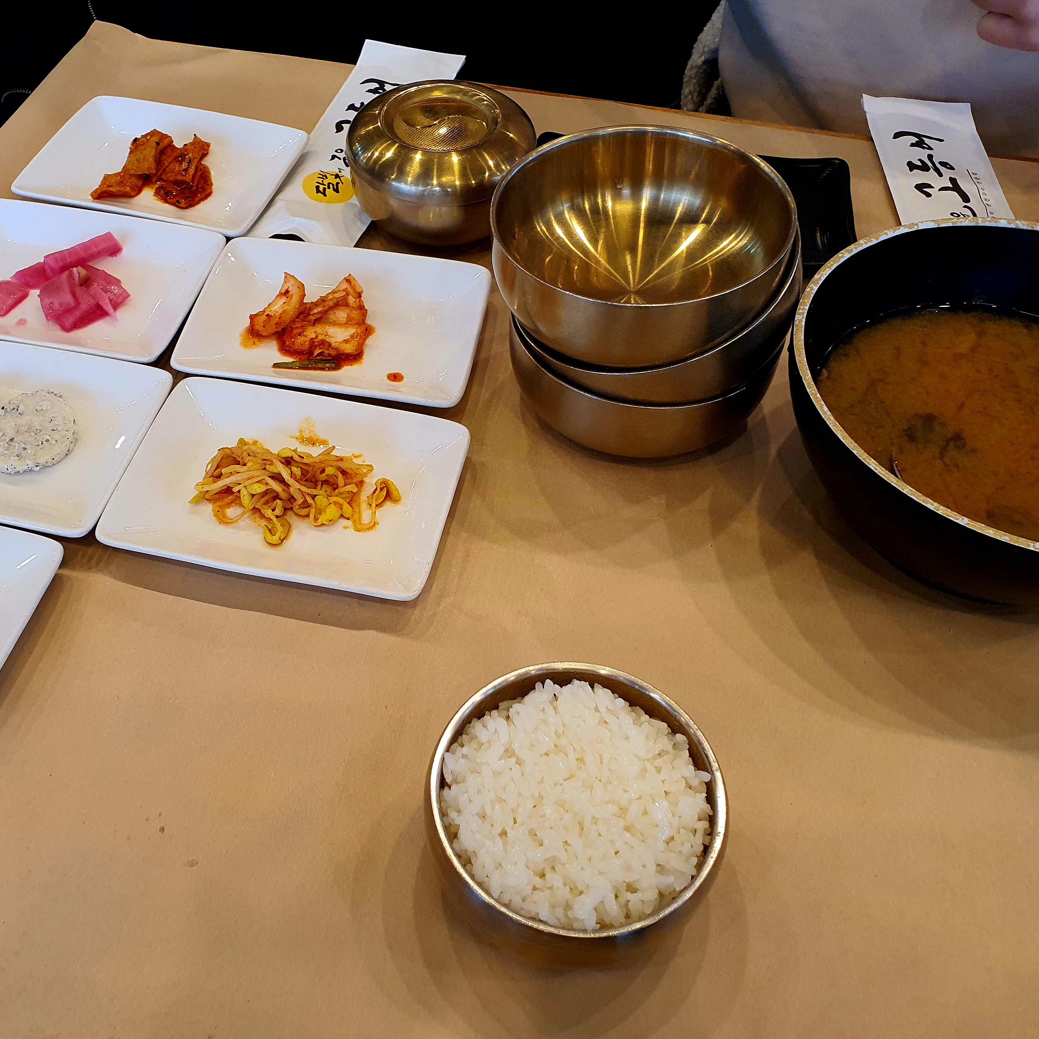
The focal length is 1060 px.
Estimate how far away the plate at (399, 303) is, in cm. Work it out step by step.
Edges: (197, 299), (479, 338)
Real size ≈ 16.0 cm
Size in pixels = √((479 - 197)² + (338 - 299)²) = 285 px
Distance = focal length · real size / size in pixels = 1060 · 16.0 / 285 = 59.5 cm
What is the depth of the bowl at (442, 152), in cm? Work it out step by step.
Edges: (346, 143), (536, 143)
Real size ≈ 11.8 cm
Size in pixels = 536 - 346 = 190 px
Distance = focal length · real size / size in pixels = 1060 · 11.8 / 190 = 65.8 cm
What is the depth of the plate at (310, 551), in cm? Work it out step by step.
Edges: (132, 458), (447, 516)
Real size ≈ 16.0 cm
Size in pixels = √((447 - 132)² + (516 - 458)²) = 320 px
Distance = focal length · real size / size in pixels = 1060 · 16.0 / 320 = 53.0 cm
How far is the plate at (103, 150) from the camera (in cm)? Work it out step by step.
Edges: (12, 188), (305, 134)
Real size ≈ 19.1 cm
Size in pixels = √((305 - 12)² + (188 - 134)²) = 298 px
Distance = focal length · real size / size in pixels = 1060 · 19.1 / 298 = 67.9 cm
